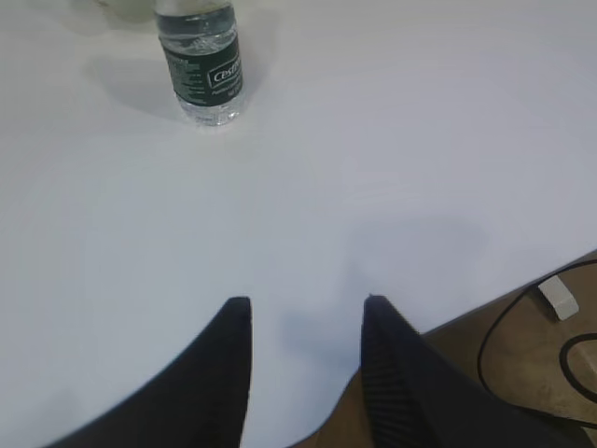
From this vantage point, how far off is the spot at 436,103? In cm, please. 43.2
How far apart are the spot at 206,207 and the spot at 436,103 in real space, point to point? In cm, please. 23.4
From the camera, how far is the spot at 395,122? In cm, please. 41.9
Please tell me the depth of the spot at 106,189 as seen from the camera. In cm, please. 37.8
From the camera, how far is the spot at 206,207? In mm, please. 371
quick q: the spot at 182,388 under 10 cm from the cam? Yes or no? yes
